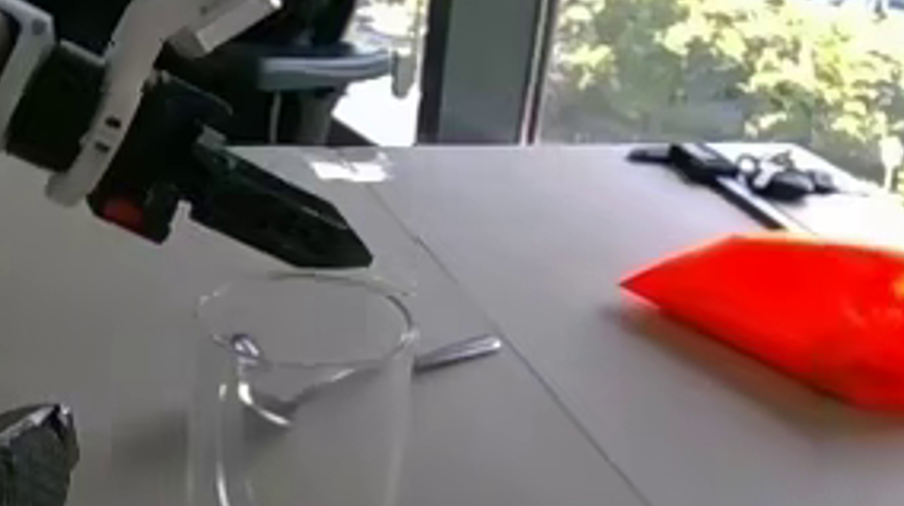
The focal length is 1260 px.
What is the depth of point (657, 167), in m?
0.919
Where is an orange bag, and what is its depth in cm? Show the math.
Position in the image: (880, 329)
Edge pixels: (821, 386), (856, 247)
Size in pixels = √((856 - 821)² + (386 - 247)²) = 143 px
Actual size ≈ 7.5 cm
Distance from the camera = focal length · actual size / size in pixels = 1260 · 7.5 / 143 = 66.1 cm
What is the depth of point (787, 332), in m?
0.631
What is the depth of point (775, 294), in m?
0.646
